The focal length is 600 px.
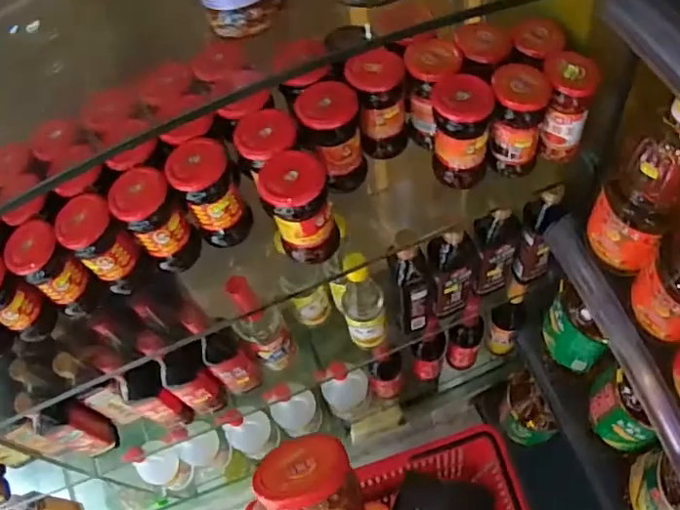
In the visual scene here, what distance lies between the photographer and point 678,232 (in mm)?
580

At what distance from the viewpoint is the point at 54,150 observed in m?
0.65

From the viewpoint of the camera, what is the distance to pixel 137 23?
0.74 meters

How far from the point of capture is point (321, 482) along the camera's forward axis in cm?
36.0

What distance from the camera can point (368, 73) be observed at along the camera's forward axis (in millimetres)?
649

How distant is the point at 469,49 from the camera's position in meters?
0.65

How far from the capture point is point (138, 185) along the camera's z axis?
60.0cm

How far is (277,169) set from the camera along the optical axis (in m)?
0.58

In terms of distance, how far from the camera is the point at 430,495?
1.223 feet
